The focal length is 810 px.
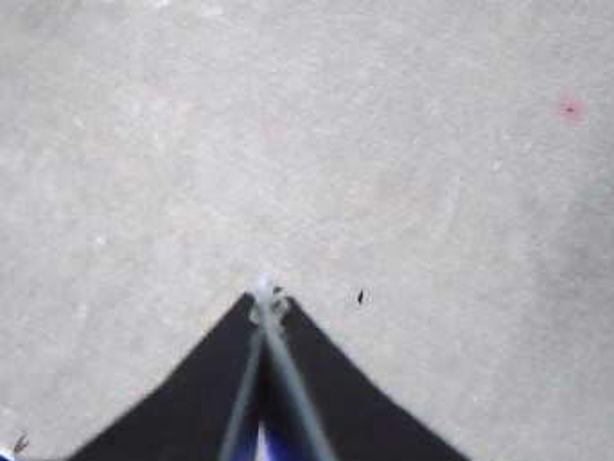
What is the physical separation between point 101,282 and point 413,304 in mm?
143

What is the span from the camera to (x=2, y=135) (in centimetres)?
38.6

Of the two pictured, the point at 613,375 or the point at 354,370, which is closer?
the point at 354,370

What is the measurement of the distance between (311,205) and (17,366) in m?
0.15

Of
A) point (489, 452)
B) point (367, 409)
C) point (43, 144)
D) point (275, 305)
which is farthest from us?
point (43, 144)

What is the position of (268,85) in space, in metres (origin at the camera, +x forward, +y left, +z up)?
(0.389, 0.019, 0.071)

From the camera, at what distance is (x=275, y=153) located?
0.38m

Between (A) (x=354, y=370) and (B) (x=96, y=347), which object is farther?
(B) (x=96, y=347)

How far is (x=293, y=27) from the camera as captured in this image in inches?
15.53

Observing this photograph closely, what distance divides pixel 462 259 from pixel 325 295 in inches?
2.52

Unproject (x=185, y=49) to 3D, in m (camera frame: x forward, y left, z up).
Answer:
(0.393, 0.060, 0.090)

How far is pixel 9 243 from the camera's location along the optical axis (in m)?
0.38

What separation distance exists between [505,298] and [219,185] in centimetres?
14.0

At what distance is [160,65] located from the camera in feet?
1.28

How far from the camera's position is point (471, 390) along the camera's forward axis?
0.36 meters

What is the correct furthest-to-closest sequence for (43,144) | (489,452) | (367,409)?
(43,144)
(489,452)
(367,409)

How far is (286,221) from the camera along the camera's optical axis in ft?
1.24

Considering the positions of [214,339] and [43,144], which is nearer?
[214,339]

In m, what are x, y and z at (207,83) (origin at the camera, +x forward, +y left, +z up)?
(0.390, 0.049, 0.072)

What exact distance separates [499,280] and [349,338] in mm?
72

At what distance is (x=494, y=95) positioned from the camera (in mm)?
387

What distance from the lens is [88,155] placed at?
38.4cm

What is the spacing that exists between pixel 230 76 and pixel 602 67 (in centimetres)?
17.8
